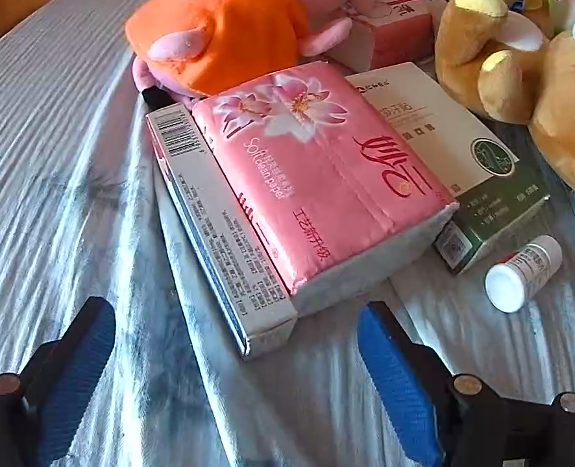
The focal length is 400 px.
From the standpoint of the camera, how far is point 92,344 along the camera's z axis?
0.090 metres

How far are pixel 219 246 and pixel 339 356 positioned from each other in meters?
0.077

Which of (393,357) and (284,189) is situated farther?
(284,189)

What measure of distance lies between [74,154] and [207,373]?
17.2 centimetres

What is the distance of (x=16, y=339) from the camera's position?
165 mm

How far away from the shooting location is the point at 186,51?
0.193 meters

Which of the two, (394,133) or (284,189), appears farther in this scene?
(394,133)

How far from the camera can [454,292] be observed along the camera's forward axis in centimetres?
20.2

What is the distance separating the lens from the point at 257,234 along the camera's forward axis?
0.168 metres

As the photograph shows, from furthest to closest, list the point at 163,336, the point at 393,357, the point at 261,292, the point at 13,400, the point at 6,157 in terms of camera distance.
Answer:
1. the point at 6,157
2. the point at 163,336
3. the point at 261,292
4. the point at 393,357
5. the point at 13,400

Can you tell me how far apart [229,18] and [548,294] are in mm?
249

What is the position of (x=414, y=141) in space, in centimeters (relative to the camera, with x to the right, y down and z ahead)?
(7.3, -5.1, 21.5)

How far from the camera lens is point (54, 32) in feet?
1.073

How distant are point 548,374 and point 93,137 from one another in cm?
31.9

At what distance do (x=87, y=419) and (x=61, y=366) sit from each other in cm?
10.3

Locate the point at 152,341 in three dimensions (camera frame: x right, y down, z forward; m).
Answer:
(-0.062, 0.051, 0.174)

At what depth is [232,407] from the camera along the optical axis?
0.516 ft

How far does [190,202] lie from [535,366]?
0.202 m

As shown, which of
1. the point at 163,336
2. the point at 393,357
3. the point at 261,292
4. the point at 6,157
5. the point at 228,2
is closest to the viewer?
the point at 393,357

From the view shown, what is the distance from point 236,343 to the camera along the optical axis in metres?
0.176

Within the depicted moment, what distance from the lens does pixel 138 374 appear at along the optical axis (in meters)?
0.165

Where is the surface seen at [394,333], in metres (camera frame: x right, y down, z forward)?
(0.028, 0.026, 0.098)

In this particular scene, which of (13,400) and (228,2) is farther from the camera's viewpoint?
(228,2)
